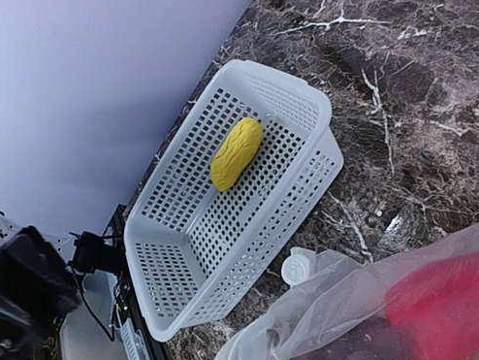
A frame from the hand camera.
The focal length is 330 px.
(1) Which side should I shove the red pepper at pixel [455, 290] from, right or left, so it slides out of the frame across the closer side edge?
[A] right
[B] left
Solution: B
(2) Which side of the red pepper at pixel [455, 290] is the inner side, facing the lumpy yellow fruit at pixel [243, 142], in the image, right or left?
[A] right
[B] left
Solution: B
